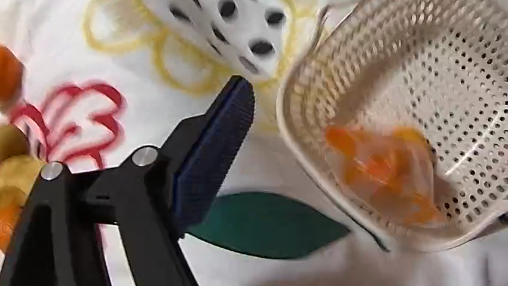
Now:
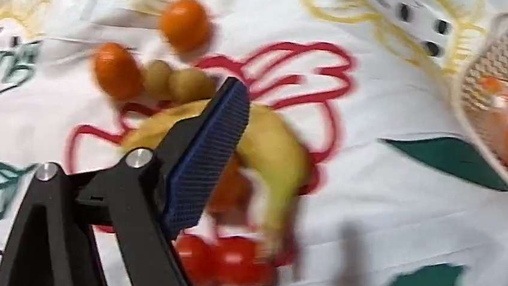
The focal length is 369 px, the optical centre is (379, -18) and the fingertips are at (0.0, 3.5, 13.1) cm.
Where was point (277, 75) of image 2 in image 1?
[62, 124]
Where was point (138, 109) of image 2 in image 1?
out of view
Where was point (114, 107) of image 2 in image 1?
out of view
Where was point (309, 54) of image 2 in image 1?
[85, 98]
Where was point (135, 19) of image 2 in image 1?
out of view
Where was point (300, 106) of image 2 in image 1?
[81, 161]
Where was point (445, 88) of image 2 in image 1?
[261, 107]
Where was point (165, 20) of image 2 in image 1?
out of view
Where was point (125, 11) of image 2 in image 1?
out of view
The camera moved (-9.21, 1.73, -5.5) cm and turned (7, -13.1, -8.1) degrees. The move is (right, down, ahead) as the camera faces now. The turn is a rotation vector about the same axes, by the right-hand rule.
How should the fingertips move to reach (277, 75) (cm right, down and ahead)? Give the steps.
In image 1: (62, 124)
Lens distortion: too large to triangulate
Estimated depth ~ 22.4 cm
Right of the camera ~ -6.5 cm
Down from the camera ~ 5.9 cm
Offset = (right, down, depth) - fingertips = (-6.5, 5.9, 22.4) - (0.0, 3.5, 13.1) = (-6.5, 2.4, 9.3) cm
Between the fingers? no
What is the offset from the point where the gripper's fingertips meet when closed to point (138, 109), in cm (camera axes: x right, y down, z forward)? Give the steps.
In image 1: out of view, so can't triangulate
Estimated depth ~ 20.3 cm
Right of the camera ~ -16.6 cm
Down from the camera ~ 8.7 cm
Offset = (right, down, depth) - fingertips = (-16.6, 8.7, 20.3) - (0.0, 3.5, 13.1) = (-16.6, 5.2, 7.2) cm
Between the fingers? no
